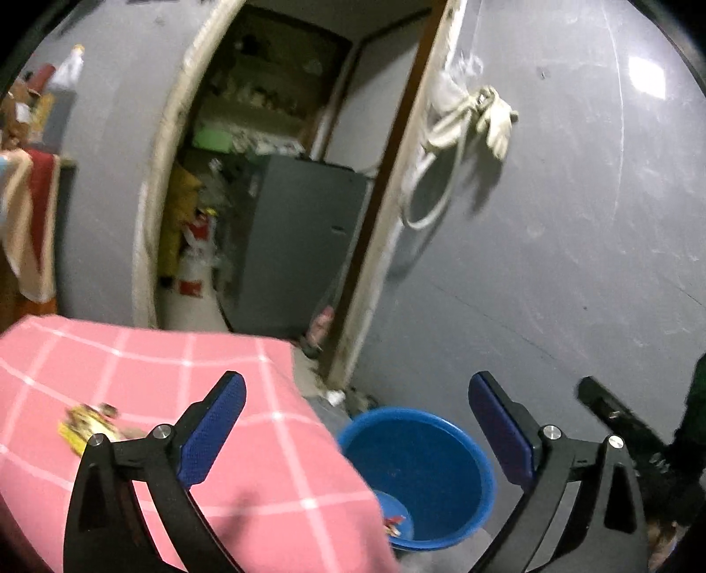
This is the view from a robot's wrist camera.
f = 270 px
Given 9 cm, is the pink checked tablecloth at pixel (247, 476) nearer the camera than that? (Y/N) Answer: N
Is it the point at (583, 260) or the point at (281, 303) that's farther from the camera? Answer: the point at (281, 303)
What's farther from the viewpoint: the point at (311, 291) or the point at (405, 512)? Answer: the point at (311, 291)
